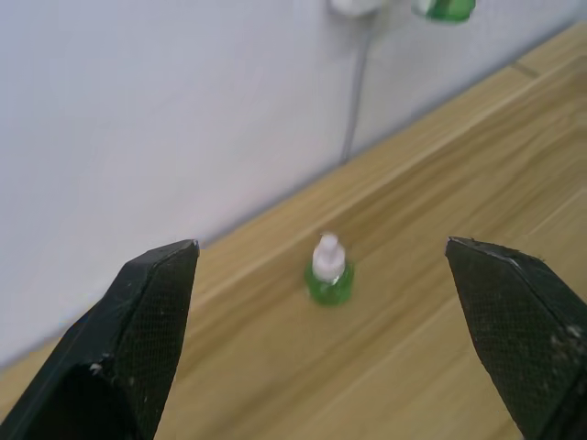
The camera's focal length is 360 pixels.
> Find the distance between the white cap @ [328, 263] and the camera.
The white cap @ [328, 263] is at a depth of 28.6 centimetres.
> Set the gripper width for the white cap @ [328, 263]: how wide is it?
The width across the white cap @ [328, 263] works out to 2.5 centimetres.
